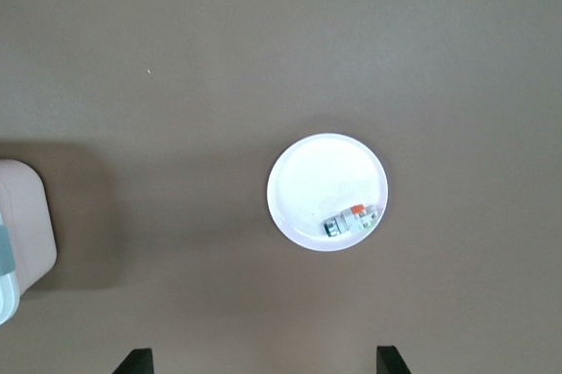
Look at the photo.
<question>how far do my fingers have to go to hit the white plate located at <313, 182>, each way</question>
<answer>5.0 cm to the right, 6.3 cm up and 43.5 cm forward</answer>
